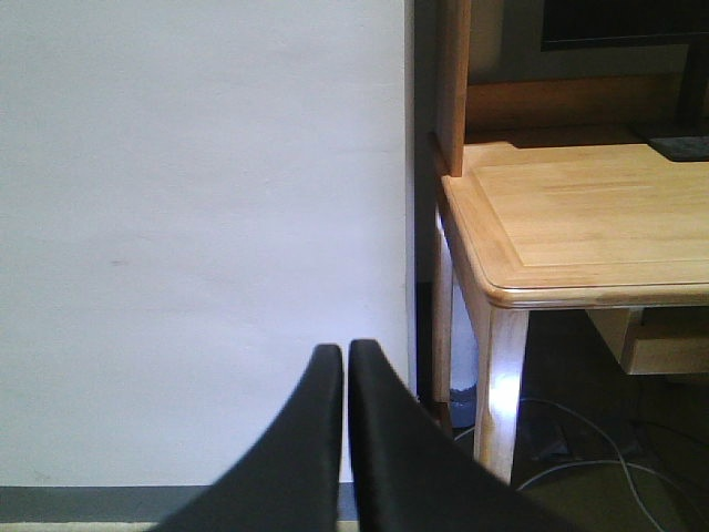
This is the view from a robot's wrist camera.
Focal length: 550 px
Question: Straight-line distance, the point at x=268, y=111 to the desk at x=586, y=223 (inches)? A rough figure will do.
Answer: Roughly 17 in.

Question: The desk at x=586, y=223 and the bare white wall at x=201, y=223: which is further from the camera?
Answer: That's the bare white wall.

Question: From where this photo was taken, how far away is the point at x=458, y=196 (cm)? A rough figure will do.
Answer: It's 71 cm away.

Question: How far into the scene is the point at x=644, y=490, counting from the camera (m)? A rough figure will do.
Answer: About 1.15 m.

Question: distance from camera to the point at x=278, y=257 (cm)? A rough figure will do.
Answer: I'd say 84 cm.

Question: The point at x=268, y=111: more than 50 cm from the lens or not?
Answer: Yes

